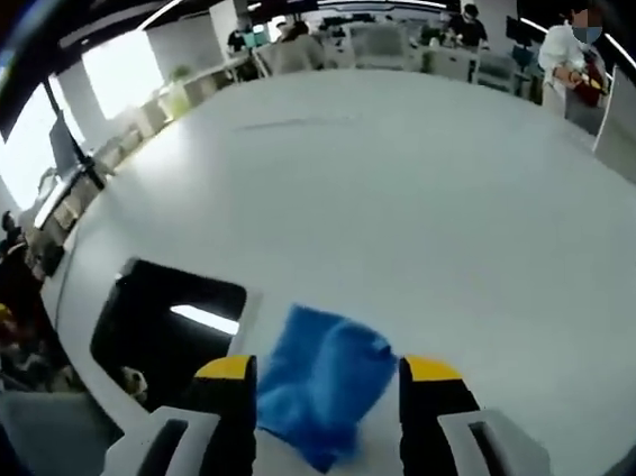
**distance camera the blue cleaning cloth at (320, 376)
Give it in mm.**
Around 141 millimetres

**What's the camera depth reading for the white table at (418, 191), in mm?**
Around 270 millimetres

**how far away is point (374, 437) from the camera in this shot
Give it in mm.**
Around 119 millimetres

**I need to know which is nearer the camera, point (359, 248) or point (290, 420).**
Point (290, 420)

